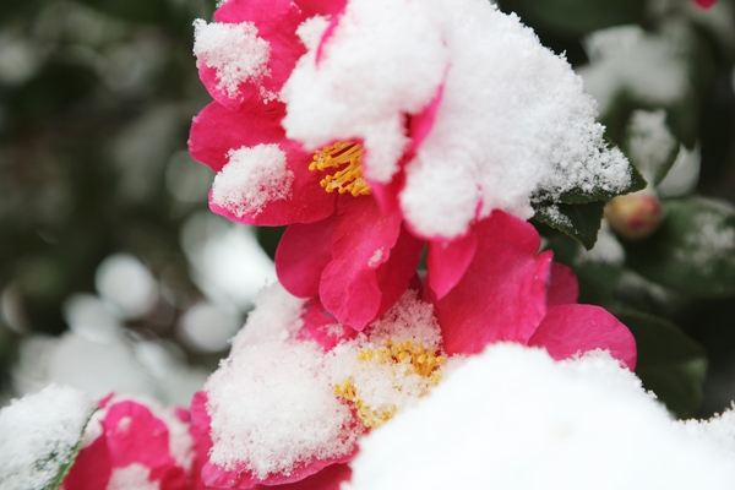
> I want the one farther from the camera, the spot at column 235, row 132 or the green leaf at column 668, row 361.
The green leaf at column 668, row 361
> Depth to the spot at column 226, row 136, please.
17.8cm
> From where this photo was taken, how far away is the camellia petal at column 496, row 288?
16.5cm
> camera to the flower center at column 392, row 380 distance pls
17.1cm
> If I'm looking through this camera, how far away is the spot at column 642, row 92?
24.8cm
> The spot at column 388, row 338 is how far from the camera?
17.5cm
